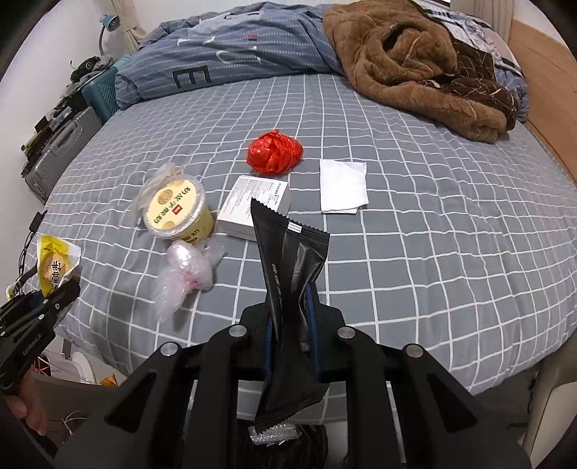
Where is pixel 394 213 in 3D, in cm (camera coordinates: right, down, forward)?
(14.0, -3.1, 28.7)

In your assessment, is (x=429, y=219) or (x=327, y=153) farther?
(x=327, y=153)

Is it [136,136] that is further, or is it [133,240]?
[136,136]

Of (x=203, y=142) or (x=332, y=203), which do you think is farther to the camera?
(x=203, y=142)

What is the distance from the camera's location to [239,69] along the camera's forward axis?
2.004 feet

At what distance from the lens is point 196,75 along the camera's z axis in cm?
61.2

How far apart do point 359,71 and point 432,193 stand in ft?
1.500

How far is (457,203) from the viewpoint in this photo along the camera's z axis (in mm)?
293

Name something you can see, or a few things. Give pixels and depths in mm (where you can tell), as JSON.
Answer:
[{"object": "black foil wrapper", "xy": [291, 275]}, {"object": "white tissue", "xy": [343, 185], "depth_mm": 303}]

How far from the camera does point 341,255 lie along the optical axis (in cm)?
25.7

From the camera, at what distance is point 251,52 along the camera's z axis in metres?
0.558

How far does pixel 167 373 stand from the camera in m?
0.050

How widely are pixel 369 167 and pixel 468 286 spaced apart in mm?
238

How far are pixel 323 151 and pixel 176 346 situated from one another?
36.7 cm

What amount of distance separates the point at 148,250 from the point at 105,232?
0.134 metres

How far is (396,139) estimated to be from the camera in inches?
15.41

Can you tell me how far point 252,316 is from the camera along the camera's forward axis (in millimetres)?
88

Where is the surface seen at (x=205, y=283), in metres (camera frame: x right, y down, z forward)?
(-0.098, 0.053, 0.228)
